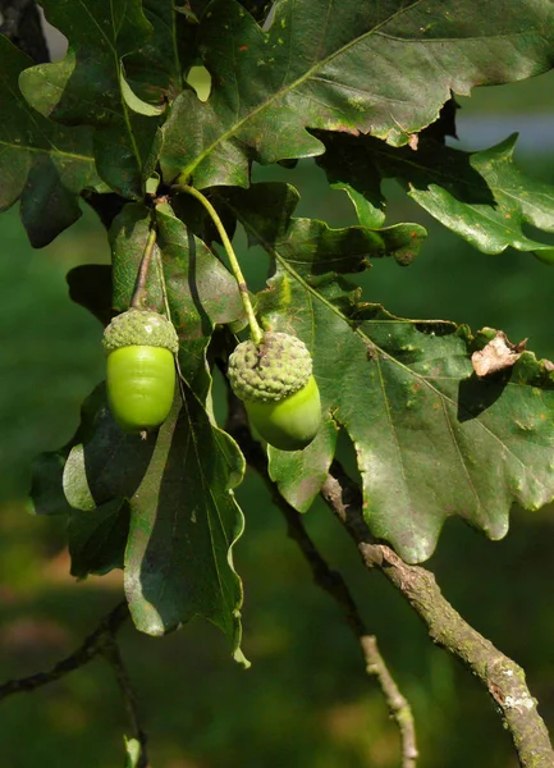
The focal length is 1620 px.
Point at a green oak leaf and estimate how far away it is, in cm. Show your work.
Location: (160, 515)
Edges: (101, 387), (242, 661)
Size in the image = √((242 − 101)² + (661 − 387)²) = 308 px
Physical size ≈ 7.0 cm
Depth = focal length × physical size ÷ size in the image = 1620 × 7.0 ÷ 308 = 36.8 cm
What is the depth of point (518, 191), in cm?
40.2
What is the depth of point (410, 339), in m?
0.386
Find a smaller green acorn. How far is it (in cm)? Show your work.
Location: (140, 369)
Edges: (138, 432), (141, 310)
Size in the image = √((141 − 138)² + (432 − 310)²) = 122 px
Physical size ≈ 2.5 cm
Depth = focal length × physical size ÷ size in the image = 1620 × 2.5 ÷ 122 = 33.2 cm
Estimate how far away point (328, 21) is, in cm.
36.5
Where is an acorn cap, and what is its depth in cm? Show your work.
Location: (269, 368)
Edges: (229, 380), (310, 355)
Size in the image = √((310 − 229)² + (380 − 355)²) = 85 px
Physical size ≈ 1.8 cm
Depth = focal length × physical size ÷ size in the image = 1620 × 1.8 ÷ 85 = 34.3 cm
